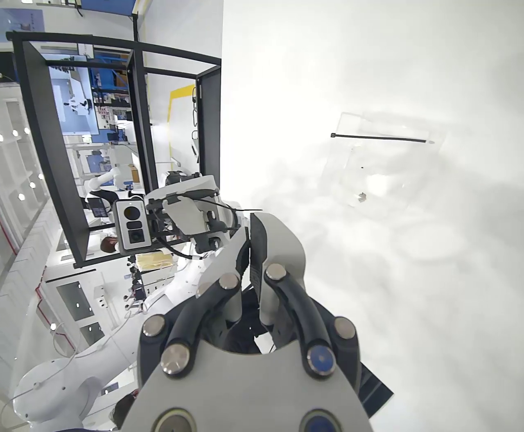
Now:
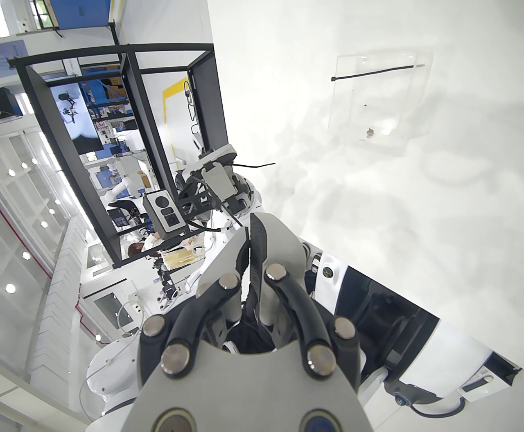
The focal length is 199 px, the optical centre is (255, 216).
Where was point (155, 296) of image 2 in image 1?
[122, 293]
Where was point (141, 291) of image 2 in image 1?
[108, 285]
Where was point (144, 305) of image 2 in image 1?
[109, 300]
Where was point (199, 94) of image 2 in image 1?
[203, 104]
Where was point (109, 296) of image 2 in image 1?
[74, 285]
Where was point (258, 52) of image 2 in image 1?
[264, 83]
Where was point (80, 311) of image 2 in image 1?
[39, 294]
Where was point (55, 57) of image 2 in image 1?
[60, 38]
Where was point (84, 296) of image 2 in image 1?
[47, 280]
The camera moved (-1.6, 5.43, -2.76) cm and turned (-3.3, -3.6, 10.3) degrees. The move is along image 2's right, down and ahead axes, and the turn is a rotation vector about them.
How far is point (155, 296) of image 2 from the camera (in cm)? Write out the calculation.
In image 1: (122, 293)
Lens distortion: small
Without the rotation = (122, 293) rotated by (3.3, 3.6, -10.3) degrees = (156, 298)
Disparity in y = 298 - 296 = 2 px, too small to triangulate
Depth by eye ~ 450.6 cm
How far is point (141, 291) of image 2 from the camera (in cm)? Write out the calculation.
In image 1: (108, 285)
Lens distortion: small
Without the rotation = (108, 285) rotated by (3.3, 3.6, -10.3) degrees = (142, 292)
Disparity in x = 142 - 141 = 1 px, too small to triangulate
Depth by eye ~ 441.0 cm
